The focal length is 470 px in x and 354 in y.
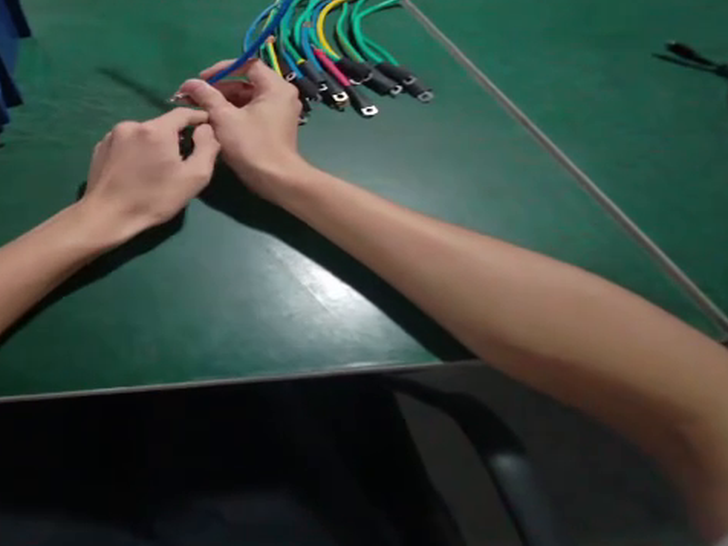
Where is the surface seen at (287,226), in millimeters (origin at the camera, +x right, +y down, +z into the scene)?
(-49, -40, 348)

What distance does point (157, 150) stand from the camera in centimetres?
26.3

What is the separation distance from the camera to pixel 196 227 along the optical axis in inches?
12.81

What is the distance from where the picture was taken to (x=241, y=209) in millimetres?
343

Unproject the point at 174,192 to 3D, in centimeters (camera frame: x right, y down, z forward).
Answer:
(-11.0, -6.0, 27.7)

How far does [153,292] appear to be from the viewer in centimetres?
29.7

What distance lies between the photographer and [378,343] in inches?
12.97

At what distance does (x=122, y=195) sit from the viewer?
263 mm

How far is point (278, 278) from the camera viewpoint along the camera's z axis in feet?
1.08

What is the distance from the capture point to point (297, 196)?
0.31m

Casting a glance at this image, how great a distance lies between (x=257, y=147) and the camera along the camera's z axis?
0.31 m

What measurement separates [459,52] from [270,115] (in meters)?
0.32

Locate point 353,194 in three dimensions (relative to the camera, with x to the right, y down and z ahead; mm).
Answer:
(-3, -62, 311)
